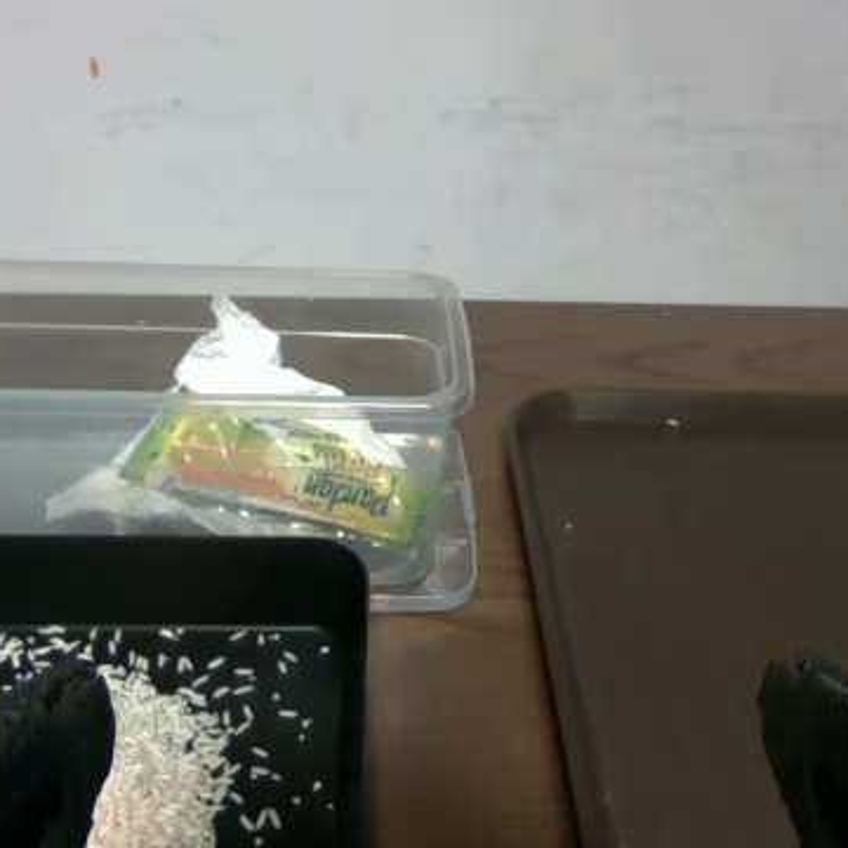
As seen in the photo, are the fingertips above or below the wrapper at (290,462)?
In the photo, the fingertips are below the wrapper at (290,462).
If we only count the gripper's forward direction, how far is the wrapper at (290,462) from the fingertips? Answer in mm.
250 millimetres in the pointing direction.
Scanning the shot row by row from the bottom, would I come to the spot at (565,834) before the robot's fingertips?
Yes.
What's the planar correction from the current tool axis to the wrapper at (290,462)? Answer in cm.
It's 6.8 centimetres to the left and 10.5 centimetres down.
